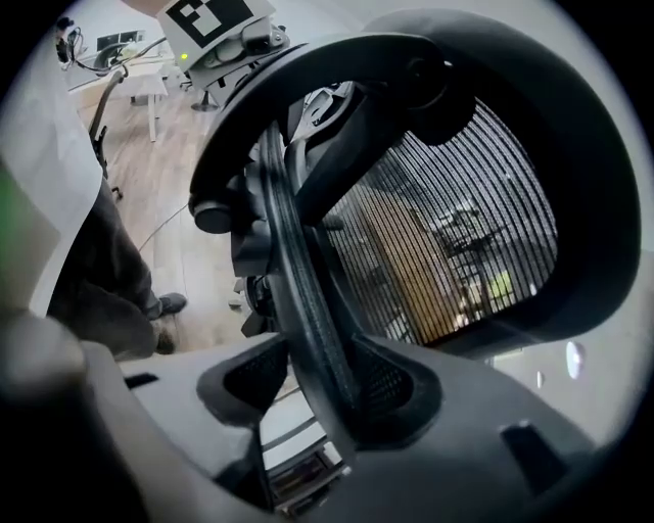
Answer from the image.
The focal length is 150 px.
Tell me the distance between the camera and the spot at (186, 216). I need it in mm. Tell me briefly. I'd estimate 910 mm.
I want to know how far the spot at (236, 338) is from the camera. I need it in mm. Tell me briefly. Roughly 825 mm.
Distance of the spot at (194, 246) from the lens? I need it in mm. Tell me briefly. The depth is 883 mm.
